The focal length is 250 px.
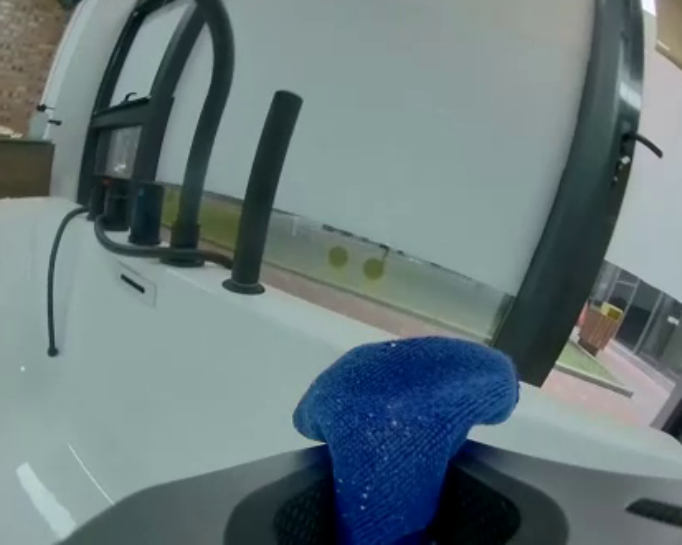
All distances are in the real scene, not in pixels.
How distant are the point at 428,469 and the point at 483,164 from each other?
0.719 m

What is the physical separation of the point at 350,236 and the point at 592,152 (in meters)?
0.702

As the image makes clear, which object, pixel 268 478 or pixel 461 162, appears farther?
pixel 461 162

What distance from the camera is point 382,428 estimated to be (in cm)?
6.2

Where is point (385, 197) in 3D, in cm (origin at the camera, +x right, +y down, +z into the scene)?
(11.9, -21.2, 69.0)

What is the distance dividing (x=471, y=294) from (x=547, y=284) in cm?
20.7

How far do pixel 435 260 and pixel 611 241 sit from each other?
510 mm

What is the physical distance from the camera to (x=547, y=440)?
0.413 feet

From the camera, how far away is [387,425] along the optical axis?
0.204ft

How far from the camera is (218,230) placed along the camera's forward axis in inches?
36.79

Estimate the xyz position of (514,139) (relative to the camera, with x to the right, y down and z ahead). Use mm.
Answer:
(435, -376, 543)

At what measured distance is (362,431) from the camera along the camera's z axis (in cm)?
6.3

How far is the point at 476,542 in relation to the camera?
0.043 meters

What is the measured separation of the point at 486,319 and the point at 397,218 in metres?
0.386

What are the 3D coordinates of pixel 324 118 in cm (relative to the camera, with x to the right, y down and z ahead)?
(-6.1, -46.9, 73.1)

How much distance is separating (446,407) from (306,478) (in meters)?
0.050

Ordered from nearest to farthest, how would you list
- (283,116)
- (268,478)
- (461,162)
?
(268,478), (283,116), (461,162)

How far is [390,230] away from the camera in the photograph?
694 mm

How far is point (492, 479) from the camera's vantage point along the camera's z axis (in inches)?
1.86

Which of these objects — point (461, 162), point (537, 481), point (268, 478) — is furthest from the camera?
point (461, 162)

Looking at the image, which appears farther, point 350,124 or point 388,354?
point 350,124

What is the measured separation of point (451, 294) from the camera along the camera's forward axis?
651mm

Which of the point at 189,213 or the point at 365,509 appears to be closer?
the point at 365,509
